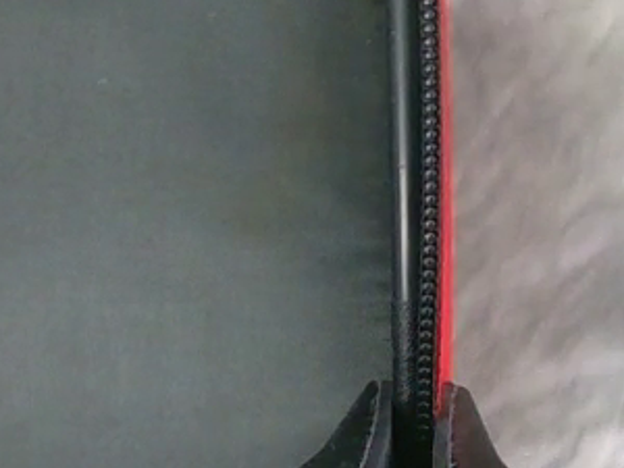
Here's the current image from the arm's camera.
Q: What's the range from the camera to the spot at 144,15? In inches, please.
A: The camera sees the spot at 144,15 at a depth of 7.9 in.
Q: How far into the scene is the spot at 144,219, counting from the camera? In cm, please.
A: The estimated depth of the spot at 144,219 from the camera is 20.4 cm.
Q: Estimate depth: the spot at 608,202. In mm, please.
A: The estimated depth of the spot at 608,202 from the camera is 192 mm.
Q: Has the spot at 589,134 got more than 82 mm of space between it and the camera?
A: Yes.
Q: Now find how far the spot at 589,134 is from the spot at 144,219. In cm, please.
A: distance from the spot at 144,219 to the spot at 589,134 is roughly 10.8 cm
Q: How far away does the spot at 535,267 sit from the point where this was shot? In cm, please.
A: The spot at 535,267 is at a depth of 19.5 cm.
